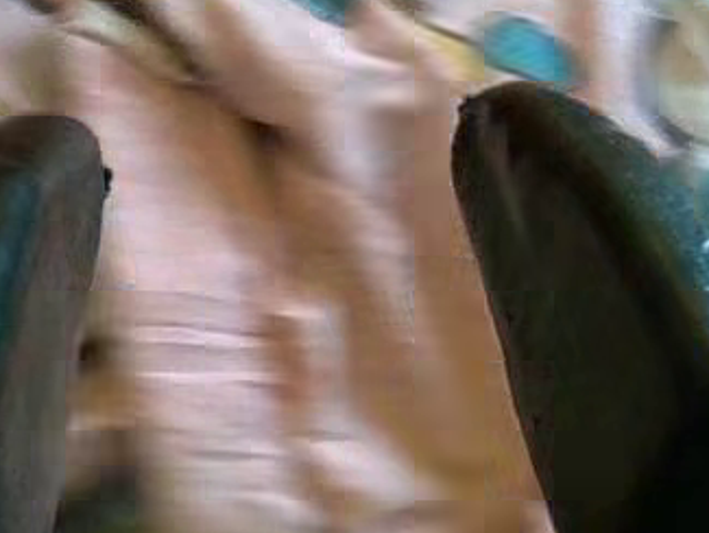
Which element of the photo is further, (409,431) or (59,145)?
(409,431)

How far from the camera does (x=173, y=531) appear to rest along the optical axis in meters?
0.242

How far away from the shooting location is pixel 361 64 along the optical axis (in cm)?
31.7

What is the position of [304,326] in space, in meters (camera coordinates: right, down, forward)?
(-0.017, 0.019, 0.281)

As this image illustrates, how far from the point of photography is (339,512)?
0.260 m

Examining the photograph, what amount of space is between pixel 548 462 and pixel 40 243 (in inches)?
1.92

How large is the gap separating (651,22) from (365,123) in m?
0.188

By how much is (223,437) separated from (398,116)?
0.423ft

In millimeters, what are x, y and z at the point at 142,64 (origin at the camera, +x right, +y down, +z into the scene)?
(-79, -75, 317)

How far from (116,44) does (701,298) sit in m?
0.291

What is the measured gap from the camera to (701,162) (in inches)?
14.91

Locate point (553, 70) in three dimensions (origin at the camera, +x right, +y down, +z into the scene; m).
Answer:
(0.084, -0.084, 0.385)

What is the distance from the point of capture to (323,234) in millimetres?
294

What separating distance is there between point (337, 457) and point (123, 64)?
0.529 ft

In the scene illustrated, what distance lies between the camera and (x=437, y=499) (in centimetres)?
26.9

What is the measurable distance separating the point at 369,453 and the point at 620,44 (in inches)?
9.30

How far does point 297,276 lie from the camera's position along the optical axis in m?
0.290

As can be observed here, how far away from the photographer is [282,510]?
25.4 centimetres

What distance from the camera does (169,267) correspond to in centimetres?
27.6

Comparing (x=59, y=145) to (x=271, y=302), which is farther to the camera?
(x=271, y=302)

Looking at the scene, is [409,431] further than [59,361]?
Yes
